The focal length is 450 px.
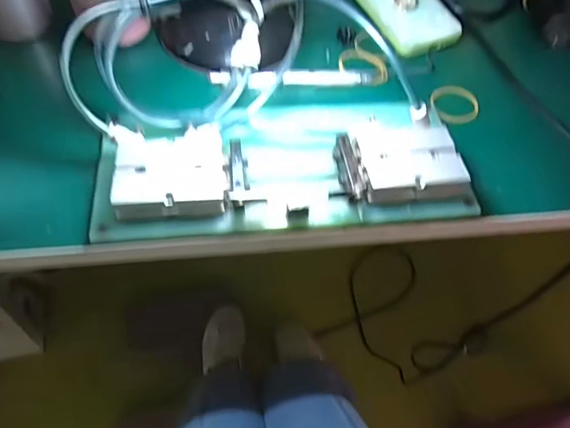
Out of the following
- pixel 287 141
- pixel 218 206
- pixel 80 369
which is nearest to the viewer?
pixel 218 206

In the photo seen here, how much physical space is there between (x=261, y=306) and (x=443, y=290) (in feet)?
1.406

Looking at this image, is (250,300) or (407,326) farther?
(250,300)

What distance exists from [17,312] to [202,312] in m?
0.391

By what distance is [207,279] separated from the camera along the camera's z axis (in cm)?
112.1

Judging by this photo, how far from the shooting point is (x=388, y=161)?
0.335 meters

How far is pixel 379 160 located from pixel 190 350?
0.864 m

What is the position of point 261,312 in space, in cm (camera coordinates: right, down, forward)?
(-5.8, 24.2, 111.4)

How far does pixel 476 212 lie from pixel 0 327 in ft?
2.853

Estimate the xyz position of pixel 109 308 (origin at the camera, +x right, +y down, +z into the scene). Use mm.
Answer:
(-392, 210, 1014)

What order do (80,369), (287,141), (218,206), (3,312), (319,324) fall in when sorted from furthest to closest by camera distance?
(319,324), (80,369), (3,312), (287,141), (218,206)

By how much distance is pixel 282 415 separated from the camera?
0.496 meters

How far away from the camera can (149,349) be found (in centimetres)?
102.8

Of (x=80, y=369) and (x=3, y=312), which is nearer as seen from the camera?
(x=3, y=312)

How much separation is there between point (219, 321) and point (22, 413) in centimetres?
38.8

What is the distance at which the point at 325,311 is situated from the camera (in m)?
1.096

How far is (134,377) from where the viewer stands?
3.266 feet

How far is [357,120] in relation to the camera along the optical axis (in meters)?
0.377

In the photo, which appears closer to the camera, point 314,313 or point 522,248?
point 522,248

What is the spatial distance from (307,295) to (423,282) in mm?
277

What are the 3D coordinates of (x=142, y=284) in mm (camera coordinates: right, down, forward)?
(-331, 165, 1059)

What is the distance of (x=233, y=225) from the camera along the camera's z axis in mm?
321

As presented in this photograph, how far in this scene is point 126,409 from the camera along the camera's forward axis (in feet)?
3.162
